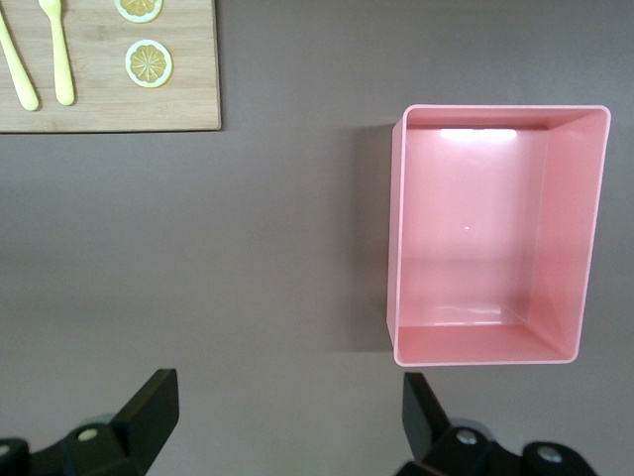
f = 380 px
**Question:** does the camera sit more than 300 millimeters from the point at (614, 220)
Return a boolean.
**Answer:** true

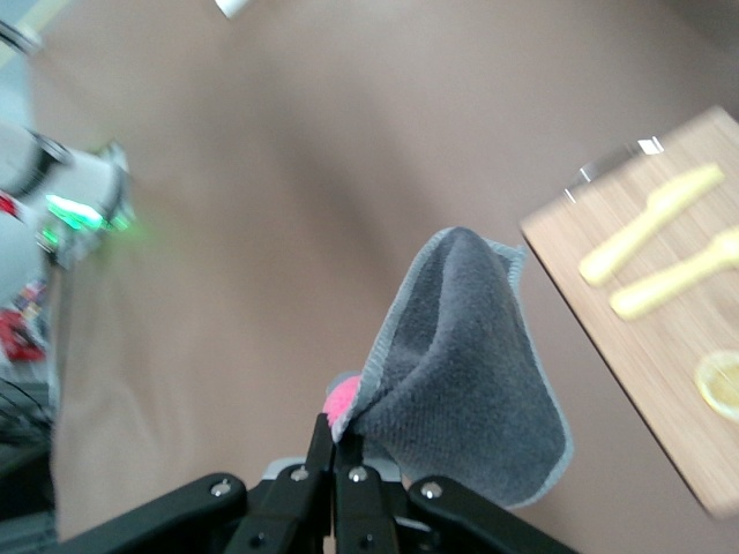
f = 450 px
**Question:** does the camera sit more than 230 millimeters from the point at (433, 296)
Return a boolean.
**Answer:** false

